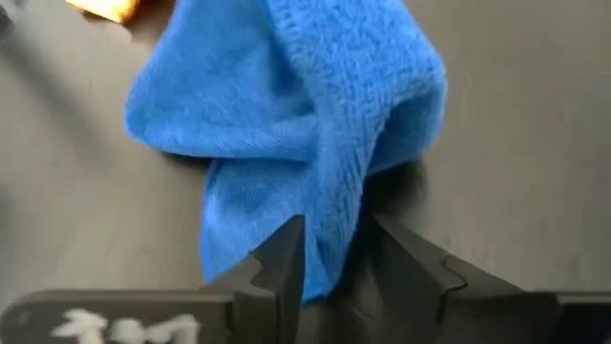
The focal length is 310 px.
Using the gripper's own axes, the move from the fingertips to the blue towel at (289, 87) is 1.9 cm to the left, 4.2 cm up and 5.7 cm forward.
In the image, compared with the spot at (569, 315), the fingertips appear higher.
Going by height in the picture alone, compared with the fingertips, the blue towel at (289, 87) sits higher.
